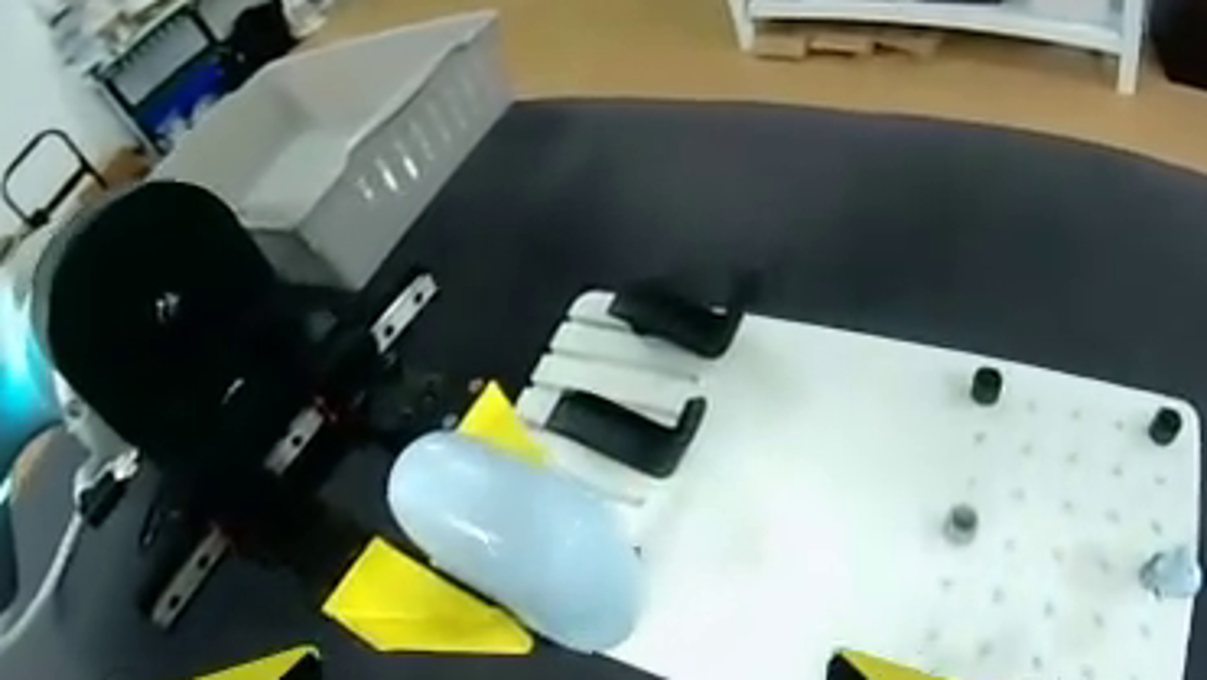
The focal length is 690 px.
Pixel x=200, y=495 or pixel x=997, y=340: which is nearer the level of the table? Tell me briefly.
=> Of pixel x=200, y=495 and pixel x=997, y=340, pixel x=997, y=340 is lower.
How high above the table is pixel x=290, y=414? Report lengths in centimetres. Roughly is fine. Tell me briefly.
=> Relative to the table, the height of pixel x=290, y=414 is 12 cm.
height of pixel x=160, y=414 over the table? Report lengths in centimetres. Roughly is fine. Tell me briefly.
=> Relative to the table, the height of pixel x=160, y=414 is 15 cm.
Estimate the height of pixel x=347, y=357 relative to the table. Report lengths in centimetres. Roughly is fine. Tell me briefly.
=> Relative to the table, the height of pixel x=347, y=357 is 12 cm.
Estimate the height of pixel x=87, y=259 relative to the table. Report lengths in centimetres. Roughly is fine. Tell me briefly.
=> Relative to the table, the height of pixel x=87, y=259 is 19 cm.
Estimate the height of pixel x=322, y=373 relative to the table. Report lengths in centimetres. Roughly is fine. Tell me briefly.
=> Relative to the table, the height of pixel x=322, y=373 is 12 cm.
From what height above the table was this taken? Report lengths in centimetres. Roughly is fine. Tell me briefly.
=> The lens's height over the table is 24 cm.
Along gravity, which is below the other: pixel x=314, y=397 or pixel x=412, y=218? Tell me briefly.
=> The one that's lower is pixel x=412, y=218.
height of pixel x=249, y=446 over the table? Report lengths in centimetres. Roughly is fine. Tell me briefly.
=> Pixel x=249, y=446 is 13 cm above the table.
